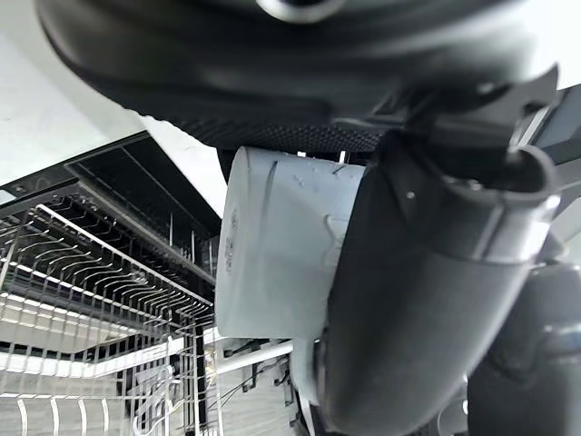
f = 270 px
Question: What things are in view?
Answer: A black gripper, a whitish cup-like object, a wire dishwasher rack and a white surface are in view.

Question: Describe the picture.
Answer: A close-up, tilted view shows a black gripper at a whitish cup-like object, with an open dishwasher and its wire rack beside it.

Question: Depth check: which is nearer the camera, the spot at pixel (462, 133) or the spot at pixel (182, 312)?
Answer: The spot at pixel (462, 133).

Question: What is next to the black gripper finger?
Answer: A whitish cup-like object is next to the black gripper finger.

